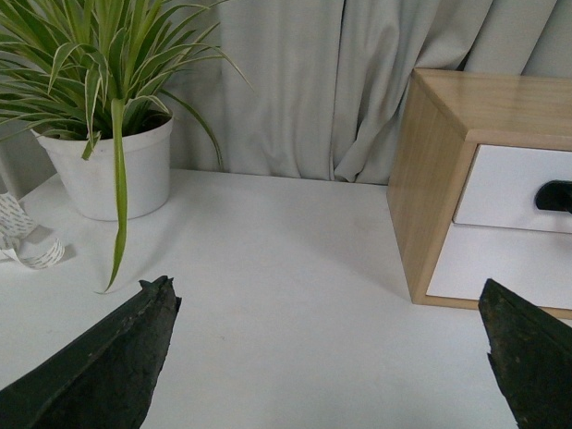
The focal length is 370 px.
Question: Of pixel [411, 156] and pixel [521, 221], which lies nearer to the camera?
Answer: Pixel [521, 221]

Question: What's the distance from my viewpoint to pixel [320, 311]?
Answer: 40.4 cm

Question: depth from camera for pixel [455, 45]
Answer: 50.4 cm

